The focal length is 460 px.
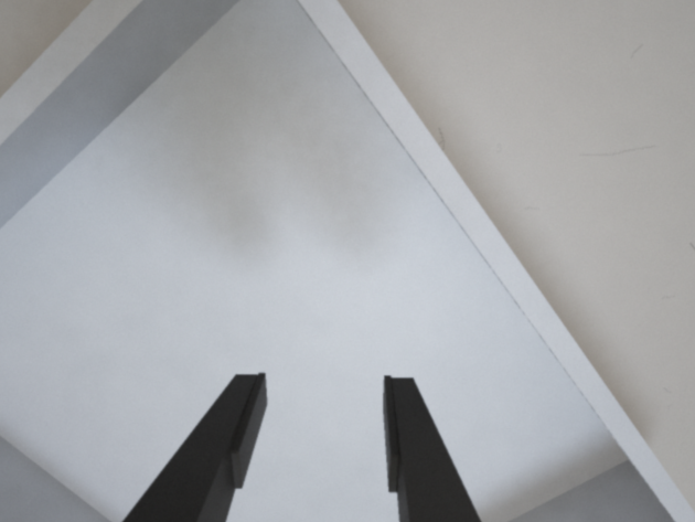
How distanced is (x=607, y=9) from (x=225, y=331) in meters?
0.201

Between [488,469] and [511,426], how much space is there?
29 mm

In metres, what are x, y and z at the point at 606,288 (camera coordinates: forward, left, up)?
(0.206, -0.116, -0.012)

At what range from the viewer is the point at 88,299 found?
208mm

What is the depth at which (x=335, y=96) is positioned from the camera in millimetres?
176

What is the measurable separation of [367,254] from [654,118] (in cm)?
12.5

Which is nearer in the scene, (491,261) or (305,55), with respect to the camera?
(491,261)

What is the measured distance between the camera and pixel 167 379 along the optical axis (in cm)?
22.3

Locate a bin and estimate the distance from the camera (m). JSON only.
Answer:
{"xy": [282, 261], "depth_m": 0.201}

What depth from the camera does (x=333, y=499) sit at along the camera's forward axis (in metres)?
0.249

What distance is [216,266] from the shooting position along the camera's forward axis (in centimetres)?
20.2

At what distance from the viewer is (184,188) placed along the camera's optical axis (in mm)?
190

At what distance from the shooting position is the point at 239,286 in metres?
0.205

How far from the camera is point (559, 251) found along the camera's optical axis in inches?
7.89

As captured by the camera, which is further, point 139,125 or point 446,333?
point 446,333

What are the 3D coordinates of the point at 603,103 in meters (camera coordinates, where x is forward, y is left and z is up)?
(0.179, -0.100, 0.062)

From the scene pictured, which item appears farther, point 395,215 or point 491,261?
point 395,215

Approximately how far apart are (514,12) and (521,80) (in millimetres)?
24
